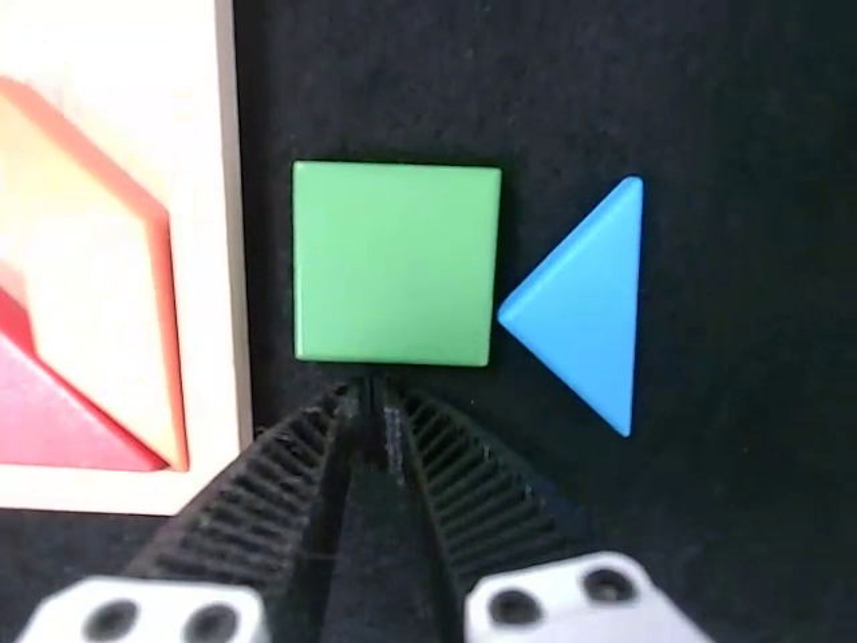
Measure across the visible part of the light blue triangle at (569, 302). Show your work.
True size ≈ 2.4 cm
Opposite edges: (504, 300), (637, 306)
Size in the image = sqrt((637 - 504)^2 + (306 - 300)^2) = 133 px
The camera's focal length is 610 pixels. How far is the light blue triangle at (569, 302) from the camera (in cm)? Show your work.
Depth = focal length * true size / size in the image = 610 * 2.4 / 133 = 11.0 cm
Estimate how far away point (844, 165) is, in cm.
11.3
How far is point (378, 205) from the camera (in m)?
0.109
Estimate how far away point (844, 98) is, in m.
0.110
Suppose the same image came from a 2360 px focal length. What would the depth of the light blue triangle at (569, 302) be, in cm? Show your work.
Depth = focal length * true size / size in the image = 2360 * 2.4 / 133 = 42.6 cm
